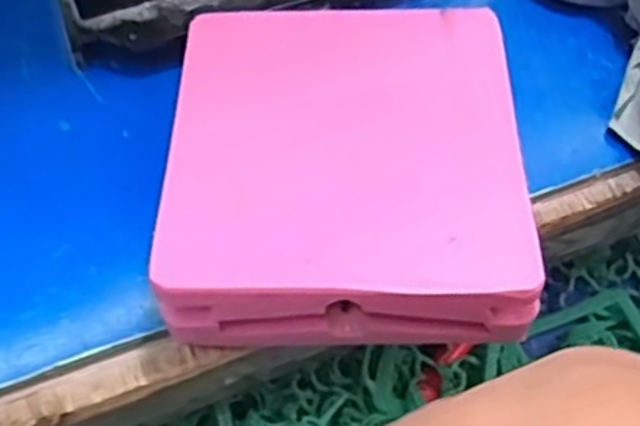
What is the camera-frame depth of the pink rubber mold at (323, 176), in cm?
25.7
